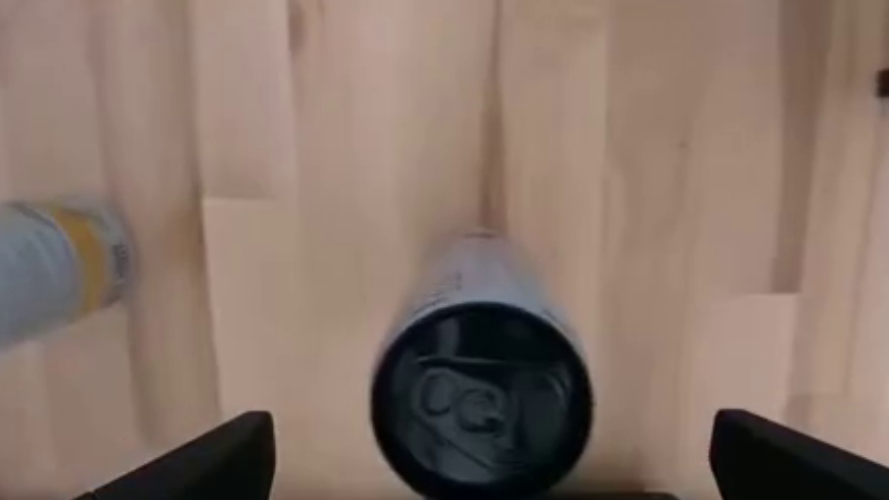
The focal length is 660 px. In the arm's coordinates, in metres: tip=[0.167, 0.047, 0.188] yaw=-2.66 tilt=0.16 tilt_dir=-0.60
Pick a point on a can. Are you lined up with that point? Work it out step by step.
Can: at (480, 381)
Going straight down, the gripper lands at: (502, 358)
Gap right in the image ≈ -0.004 m
Gap up in the image ≈ -0.006 m
Image right, in the arm's axes = (cos(yaw), sin(yaw)) = (cos(-2.66), sin(-2.66)) = (-0.886, -0.463)
Image up, in the arm's axes = (-sin(yaw), cos(yaw)) = (0.463, -0.886)
Move = gap right × image right + gap up × image up = -0.004 × (-0.886, -0.463) + (-0.006) × (0.463, -0.886) = (0.001, 0.007) m
Goal = tip + move = (0.167, 0.047) + (0.001, 0.007) = (0.168, 0.054) m
Length of the move = √(0.001² + 0.007²) = 0.007 m
Lined up (within 0.02 m)? 0.007 < 0.02, so yes
